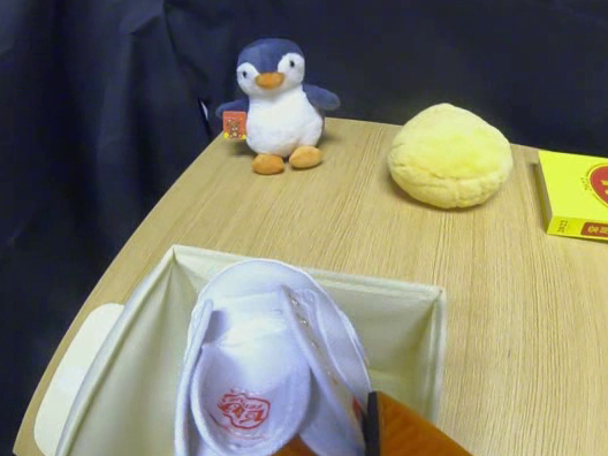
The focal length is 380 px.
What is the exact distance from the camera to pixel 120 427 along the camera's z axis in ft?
0.658

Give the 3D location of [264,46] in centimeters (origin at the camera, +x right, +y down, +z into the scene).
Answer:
(-6.1, -27.9, 45.4)

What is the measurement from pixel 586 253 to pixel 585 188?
0.113 metres

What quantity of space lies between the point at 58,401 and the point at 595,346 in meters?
0.604

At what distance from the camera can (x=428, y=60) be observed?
0.612 metres

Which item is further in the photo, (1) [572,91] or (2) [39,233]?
(2) [39,233]

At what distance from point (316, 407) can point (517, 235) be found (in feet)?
1.354

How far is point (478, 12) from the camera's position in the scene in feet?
1.643

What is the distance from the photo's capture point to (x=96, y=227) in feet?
3.046

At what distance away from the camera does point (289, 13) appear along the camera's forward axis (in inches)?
25.71

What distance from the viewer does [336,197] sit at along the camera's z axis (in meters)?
0.503

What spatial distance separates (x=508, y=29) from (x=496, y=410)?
0.661 meters

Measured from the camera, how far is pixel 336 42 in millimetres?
663

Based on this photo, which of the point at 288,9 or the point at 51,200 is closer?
the point at 288,9

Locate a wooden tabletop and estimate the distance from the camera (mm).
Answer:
[589, 355], 297 mm

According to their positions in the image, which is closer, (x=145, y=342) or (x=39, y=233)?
(x=145, y=342)

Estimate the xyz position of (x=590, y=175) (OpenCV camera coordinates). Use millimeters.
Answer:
(415, -96, 436)

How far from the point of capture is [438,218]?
1.508ft
